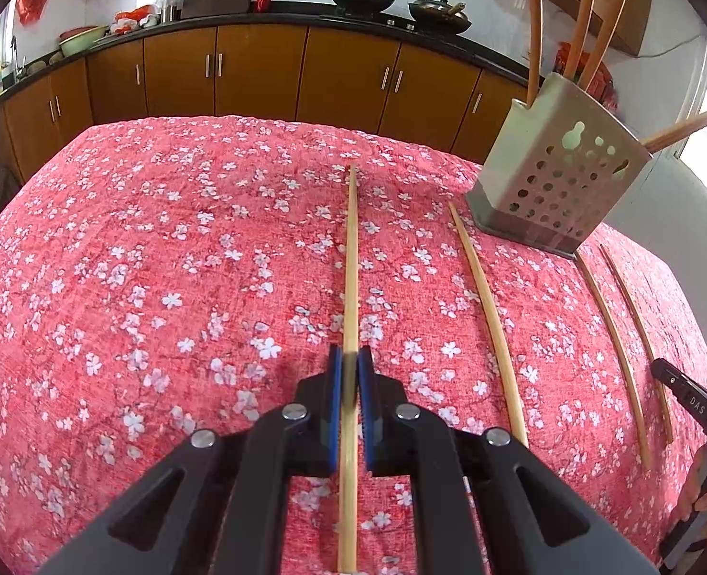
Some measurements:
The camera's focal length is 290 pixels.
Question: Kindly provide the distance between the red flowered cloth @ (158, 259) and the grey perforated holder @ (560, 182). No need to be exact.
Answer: 28 cm

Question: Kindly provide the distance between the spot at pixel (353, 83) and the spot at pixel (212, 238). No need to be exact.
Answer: 118 cm

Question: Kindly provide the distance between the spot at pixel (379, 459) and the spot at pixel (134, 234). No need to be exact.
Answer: 18 cm

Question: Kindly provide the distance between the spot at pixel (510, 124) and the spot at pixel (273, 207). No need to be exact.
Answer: 19 cm

